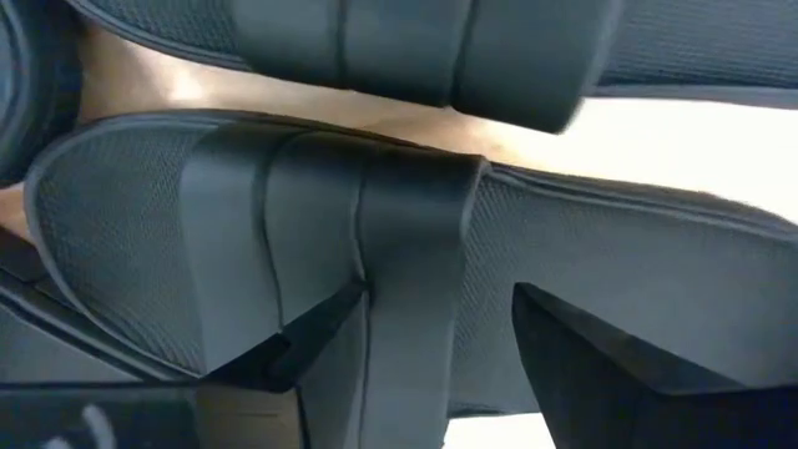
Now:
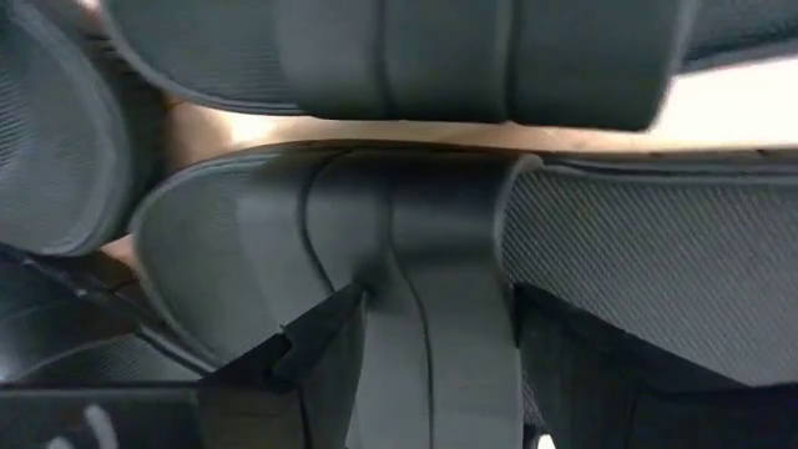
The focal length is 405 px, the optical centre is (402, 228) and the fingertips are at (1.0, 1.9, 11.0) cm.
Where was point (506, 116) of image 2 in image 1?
[449, 102]
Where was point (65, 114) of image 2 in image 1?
out of view
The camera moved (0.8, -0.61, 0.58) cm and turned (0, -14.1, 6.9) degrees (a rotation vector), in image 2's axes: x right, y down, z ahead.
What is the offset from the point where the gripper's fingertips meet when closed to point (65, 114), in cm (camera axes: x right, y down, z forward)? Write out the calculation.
Match in image 1: out of view, so can't triangulate
Estimated depth ≈ 12.2 cm
Right of the camera ≈ -10.3 cm
Down from the camera ≈ -3.5 cm
From the fingertips = (right, down, depth) − fingertips = (-10.3, -3.5, 12.2) − (1.0, 1.9, 11.0) = (-11.3, -5.4, 1.2) cm
If I closed now, would that point be between the fingertips? no
